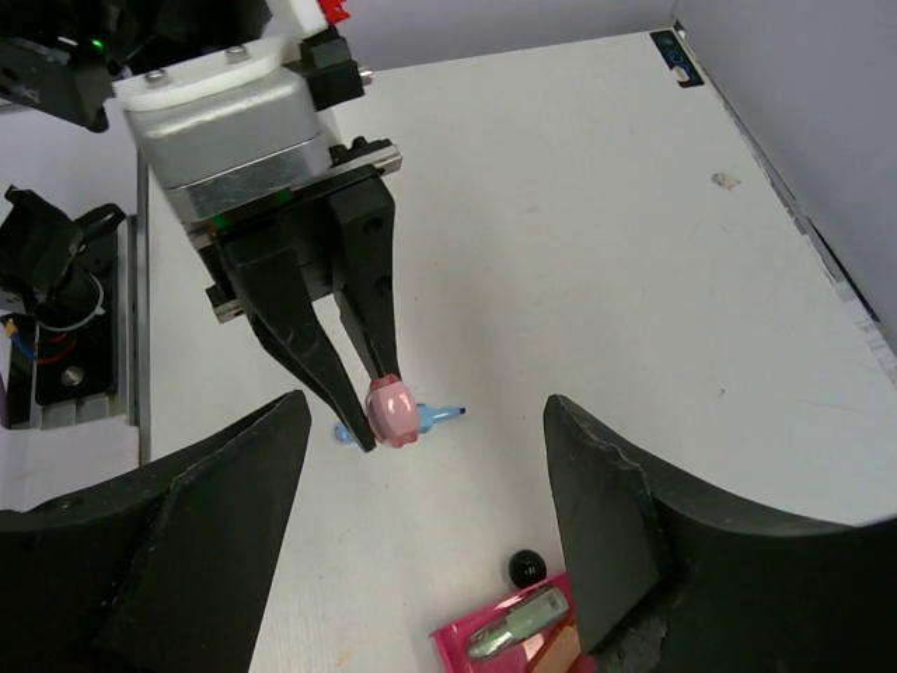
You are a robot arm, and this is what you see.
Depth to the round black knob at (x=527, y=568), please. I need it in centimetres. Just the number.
42.0

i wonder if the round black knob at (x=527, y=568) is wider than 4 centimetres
no

